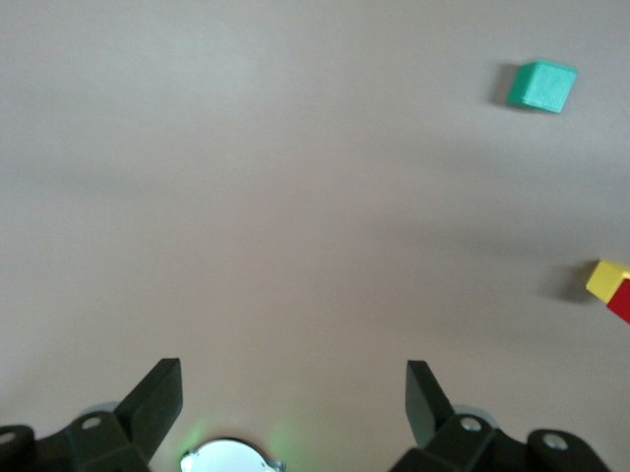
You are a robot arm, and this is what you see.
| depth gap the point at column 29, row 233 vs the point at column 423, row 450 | 52.1 centimeters |
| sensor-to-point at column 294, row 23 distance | 48.7 centimeters |
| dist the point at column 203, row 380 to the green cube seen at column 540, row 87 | 68.3 centimeters |
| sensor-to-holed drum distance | No holed drum in this image |
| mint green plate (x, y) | Mint green plate not found |
